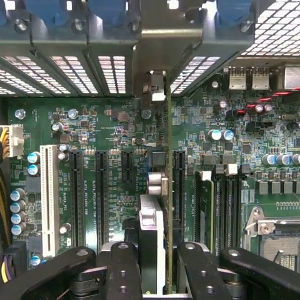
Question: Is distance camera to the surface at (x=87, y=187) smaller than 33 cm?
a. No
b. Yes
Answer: b

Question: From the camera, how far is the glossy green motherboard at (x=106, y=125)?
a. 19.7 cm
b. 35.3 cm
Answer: a

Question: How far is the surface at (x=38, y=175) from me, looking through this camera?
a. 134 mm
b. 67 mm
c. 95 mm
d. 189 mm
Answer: d

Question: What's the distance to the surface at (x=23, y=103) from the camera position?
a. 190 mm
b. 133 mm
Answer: a

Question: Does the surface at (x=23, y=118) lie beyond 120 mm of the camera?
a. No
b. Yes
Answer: b

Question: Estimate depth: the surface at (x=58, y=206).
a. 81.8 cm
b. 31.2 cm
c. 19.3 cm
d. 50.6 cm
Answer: c

